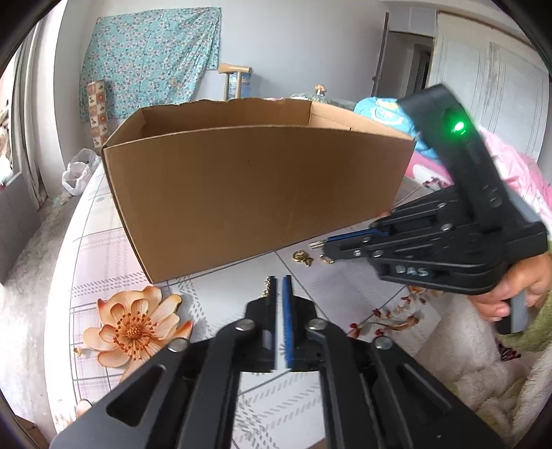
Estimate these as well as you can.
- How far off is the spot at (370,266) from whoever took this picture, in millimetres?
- about 188 millimetres
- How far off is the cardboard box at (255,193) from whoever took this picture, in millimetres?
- about 139 millimetres
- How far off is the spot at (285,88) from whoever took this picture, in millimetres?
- about 1831 millimetres
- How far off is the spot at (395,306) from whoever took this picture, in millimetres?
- about 153 millimetres
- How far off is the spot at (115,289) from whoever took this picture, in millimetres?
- about 132 millimetres
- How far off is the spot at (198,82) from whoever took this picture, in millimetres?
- about 1478 millimetres
